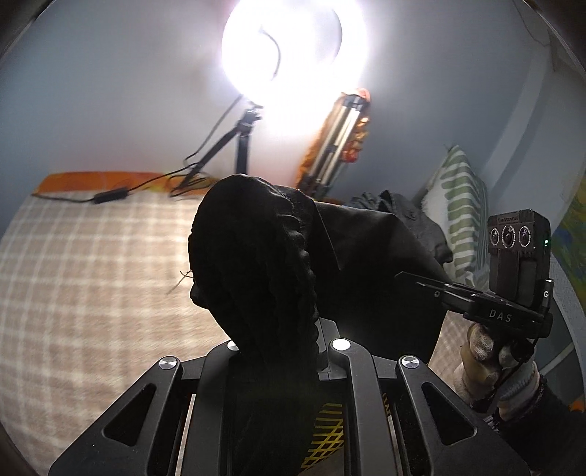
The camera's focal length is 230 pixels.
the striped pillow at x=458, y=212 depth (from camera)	68 centimetres
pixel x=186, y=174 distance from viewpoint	42 centimetres
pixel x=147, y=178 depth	39 centimetres
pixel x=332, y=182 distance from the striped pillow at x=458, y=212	57 centimetres
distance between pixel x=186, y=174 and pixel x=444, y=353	66 centimetres
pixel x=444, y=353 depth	34 centimetres
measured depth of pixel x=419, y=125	58 centimetres
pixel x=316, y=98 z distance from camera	43 centimetres
